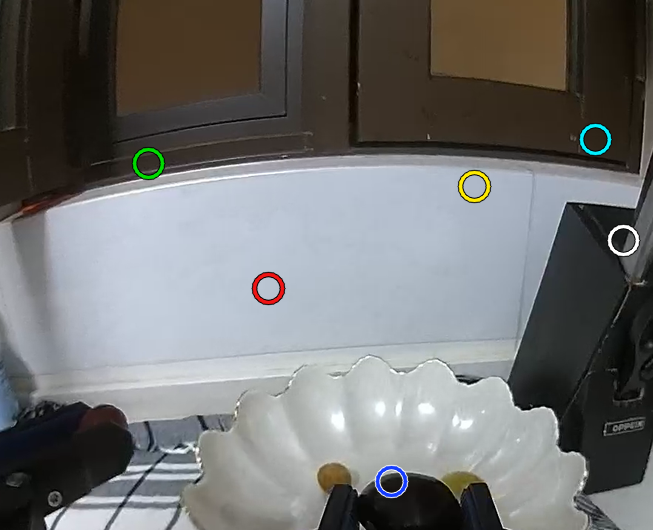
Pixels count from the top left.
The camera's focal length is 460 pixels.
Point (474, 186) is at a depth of 43.2 centimetres.
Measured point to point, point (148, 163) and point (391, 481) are 53.2 centimetres apart.
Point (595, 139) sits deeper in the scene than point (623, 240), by 20.5 centimetres.
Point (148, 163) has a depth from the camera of 54.3 centimetres.
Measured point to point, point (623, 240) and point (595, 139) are 27.4 centimetres apart.
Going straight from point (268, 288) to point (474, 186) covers 22.7 centimetres.
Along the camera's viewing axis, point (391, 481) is 11.1 centimetres out.
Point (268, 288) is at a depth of 46.0 centimetres.
